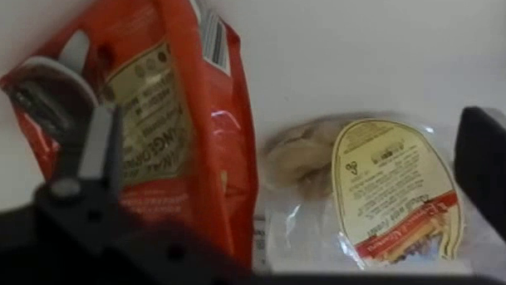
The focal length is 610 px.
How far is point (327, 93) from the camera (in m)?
0.363
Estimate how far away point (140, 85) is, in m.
0.252
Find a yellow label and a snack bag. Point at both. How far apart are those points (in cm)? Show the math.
Yellow label: pixel (394, 187), depth ~ 35.6 cm
Snack bag: pixel (143, 56), depth ~ 25.4 cm
Difference across the image ~ 16.1 cm
Depth difference = 35.6 - 25.4 = 10.2 cm
Straight-line distance = sqrt(difference across the image**2 + depth difference**2) = sqrt(16.1**2 + 10.2**2) = 19.1 cm
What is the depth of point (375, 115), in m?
0.384
